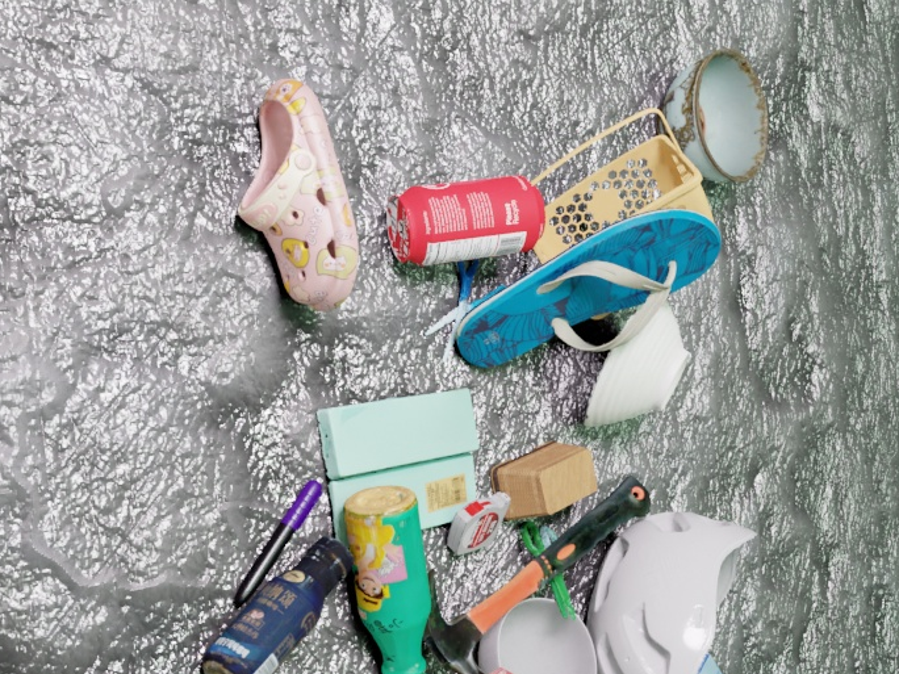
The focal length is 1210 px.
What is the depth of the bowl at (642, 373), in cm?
135.1
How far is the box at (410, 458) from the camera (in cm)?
117.1
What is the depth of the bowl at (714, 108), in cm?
149.4
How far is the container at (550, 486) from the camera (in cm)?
130.4
